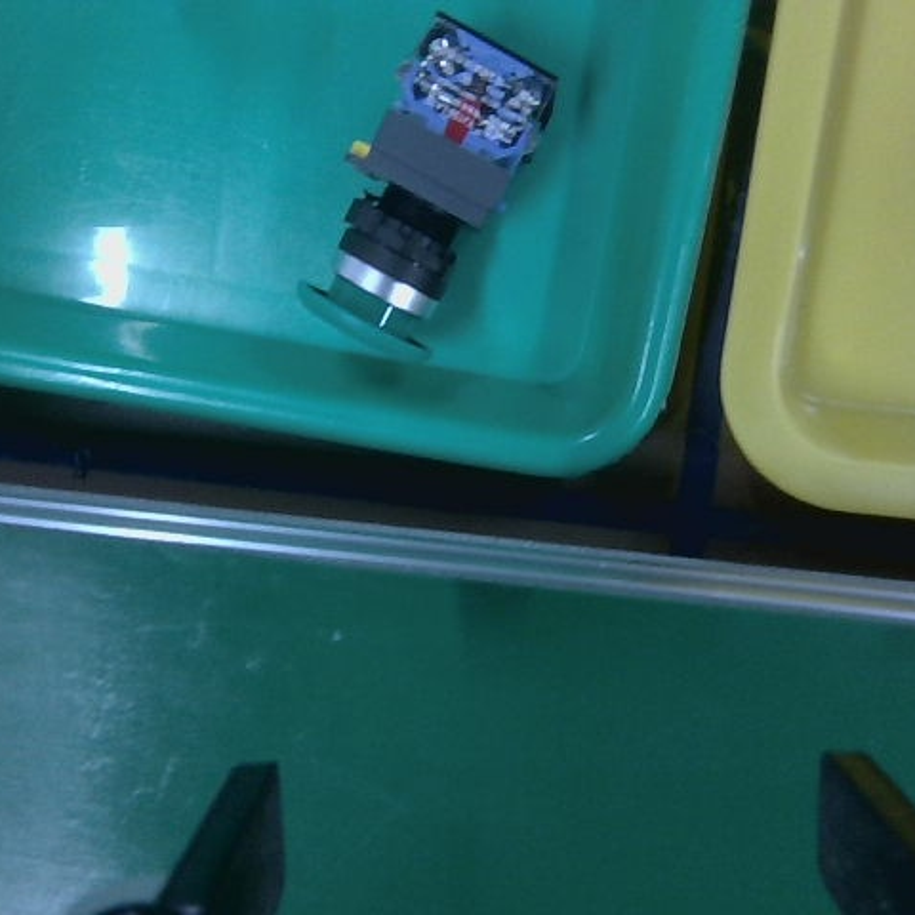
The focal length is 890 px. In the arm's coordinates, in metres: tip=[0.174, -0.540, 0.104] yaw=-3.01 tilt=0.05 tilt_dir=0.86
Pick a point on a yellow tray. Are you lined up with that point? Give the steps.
Yellow tray: at (904, 347)
Spot straight below the gripper: (538, 689)
Error right in the picture ≈ 0.102 m
Error up in the picture ≈ 0.072 m
Picture right, in the arm's axes = (cos(yaw), sin(yaw)) = (cos(-3.01), sin(-3.01)) = (-0.991, -0.131)
Picture up, in the arm's axes = (-sin(yaw), cos(yaw)) = (0.131, -0.991)
Move = error right × picture right + error up × picture up = 0.102 × (-0.991, -0.131) + 0.072 × (0.131, -0.991) = (-0.092, -0.085) m
Target = tip + move = (0.174, -0.540) + (-0.092, -0.085) = (0.082, -0.625) m
Length of the move = √((-0.092)² + (-0.085)²) = 0.125 m
Lined up (within 0.02 m)? 0.125 ≥ 0.02, so no
